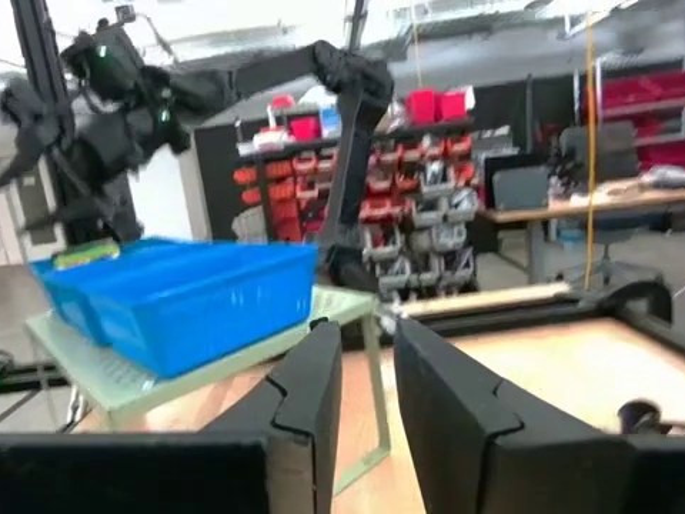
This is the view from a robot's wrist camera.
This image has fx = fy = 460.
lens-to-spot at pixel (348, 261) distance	0.65 meters
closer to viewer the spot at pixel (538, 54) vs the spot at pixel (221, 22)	the spot at pixel (221, 22)
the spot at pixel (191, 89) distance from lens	0.51 meters
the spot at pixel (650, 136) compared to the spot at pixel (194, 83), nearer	the spot at pixel (194, 83)
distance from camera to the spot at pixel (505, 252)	3.99 meters
